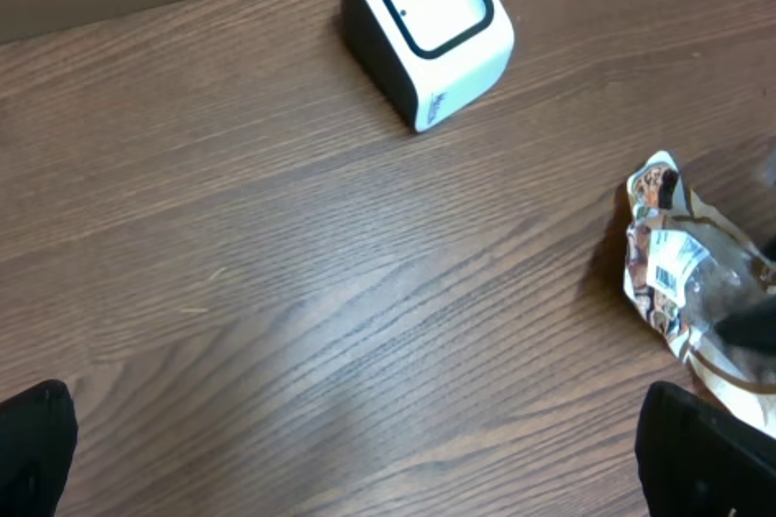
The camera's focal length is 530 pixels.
- Is the target, the white barcode scanner, left or right of where the fingers are? Tell me briefly.
- Should be right.
- How far ahead, along the approach direction, is the white barcode scanner from the gripper fingers in inches? Tell me briefly.
- Estimated 11.9 inches.
